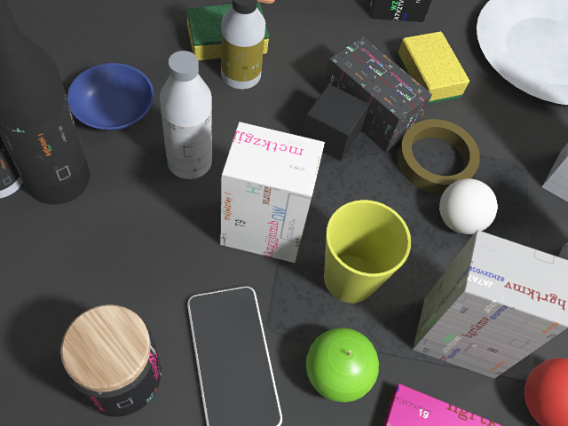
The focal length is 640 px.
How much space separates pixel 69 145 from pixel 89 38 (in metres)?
0.263

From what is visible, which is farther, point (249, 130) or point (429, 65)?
point (429, 65)

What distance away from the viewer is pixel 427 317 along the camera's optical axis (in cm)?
69.0

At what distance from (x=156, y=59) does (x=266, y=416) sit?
502 mm

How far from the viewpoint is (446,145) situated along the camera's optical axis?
85.8cm

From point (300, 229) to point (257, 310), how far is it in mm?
107

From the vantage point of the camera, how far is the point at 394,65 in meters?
0.819

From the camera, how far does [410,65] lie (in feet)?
2.931

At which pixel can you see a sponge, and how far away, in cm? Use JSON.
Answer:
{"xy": [433, 66], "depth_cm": 87.6}

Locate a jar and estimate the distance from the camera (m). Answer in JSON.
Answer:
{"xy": [111, 360], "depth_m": 0.570}

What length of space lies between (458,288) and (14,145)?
463mm

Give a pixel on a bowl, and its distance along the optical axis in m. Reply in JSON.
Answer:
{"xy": [110, 96], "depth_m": 0.840}

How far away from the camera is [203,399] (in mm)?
659

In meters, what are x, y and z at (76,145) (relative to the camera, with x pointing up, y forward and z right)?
(0.075, 0.710, -0.230)

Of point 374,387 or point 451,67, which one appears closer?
point 374,387

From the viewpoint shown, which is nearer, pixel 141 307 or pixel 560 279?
pixel 560 279

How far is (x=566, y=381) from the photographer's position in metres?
0.639

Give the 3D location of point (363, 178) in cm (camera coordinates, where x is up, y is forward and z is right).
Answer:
(4.4, 81.7, 10.1)

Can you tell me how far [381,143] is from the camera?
83.5cm

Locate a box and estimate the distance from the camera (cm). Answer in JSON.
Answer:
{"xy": [267, 191], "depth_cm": 62.7}

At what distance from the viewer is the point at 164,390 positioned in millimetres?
667
